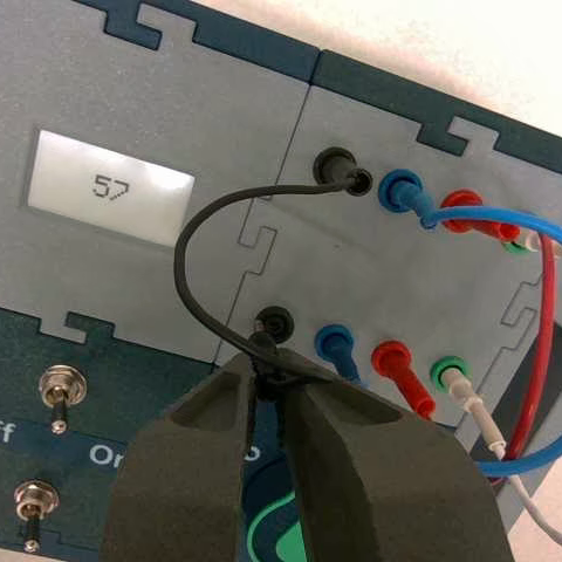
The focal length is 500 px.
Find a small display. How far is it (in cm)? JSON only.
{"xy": [102, 187], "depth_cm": 15.8}
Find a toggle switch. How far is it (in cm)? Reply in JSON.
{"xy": [61, 381], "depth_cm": 17.5}
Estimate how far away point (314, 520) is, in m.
0.106
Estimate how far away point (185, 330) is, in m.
0.175
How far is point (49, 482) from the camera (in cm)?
19.5
